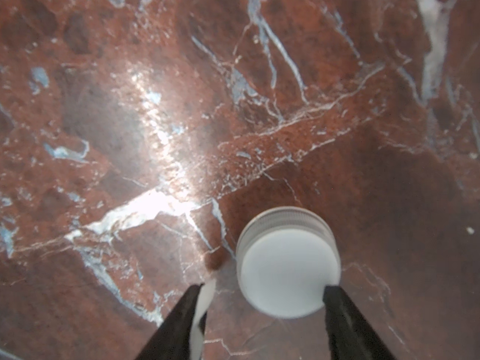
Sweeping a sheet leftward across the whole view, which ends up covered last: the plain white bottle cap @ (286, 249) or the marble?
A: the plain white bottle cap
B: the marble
B

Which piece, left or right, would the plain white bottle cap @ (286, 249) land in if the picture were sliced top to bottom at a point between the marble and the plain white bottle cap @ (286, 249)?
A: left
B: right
B

